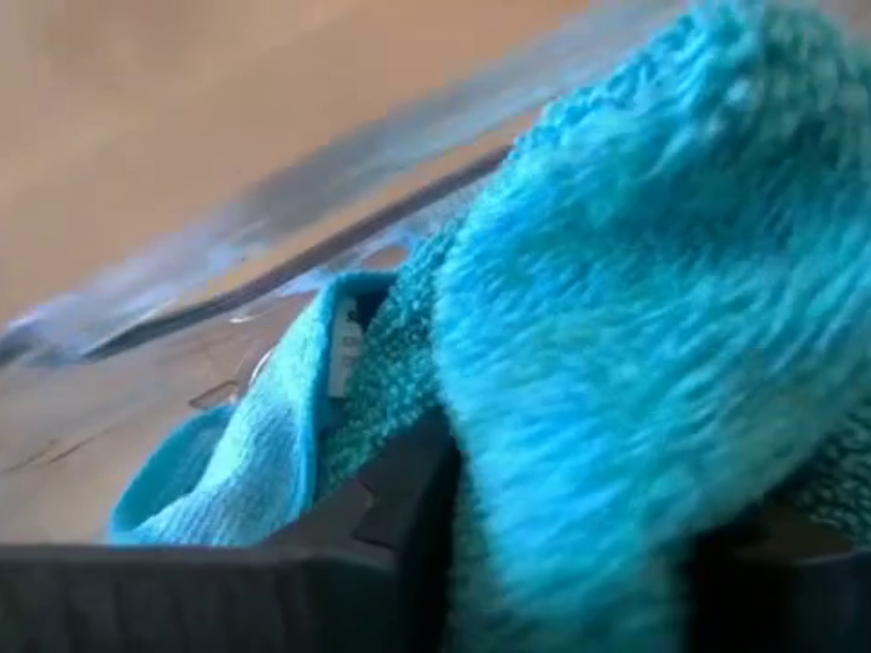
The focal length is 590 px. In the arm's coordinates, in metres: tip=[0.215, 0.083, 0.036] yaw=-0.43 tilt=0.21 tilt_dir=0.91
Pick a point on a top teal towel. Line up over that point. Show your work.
Top teal towel: at (674, 311)
Spot straight below the gripper: (532, 434)
Offset right in the picture ≈ 0.012 m
Offset up in the picture ≈ 0.027 m
Picture right, in the arm's axes = (cos(yaw), sin(yaw)) = (cos(-0.43), sin(-0.43)) = (0.909, -0.417)
Picture up, in the arm's axes = (-sin(yaw), cos(yaw)) = (0.417, 0.909)
Move = offset right × picture right + offset up × picture up = 0.012 × (0.909, -0.417) + 0.027 × (0.417, 0.909) = (0.022, 0.020) m
Goal = tip + move = (0.215, 0.083) + (0.022, 0.020) = (0.237, 0.103) m
Length of the move = √(0.022² + 0.020²) = 0.030 m
Lined up to begin with (within 0.02 m)? 0.030 ≥ 0.02, so no
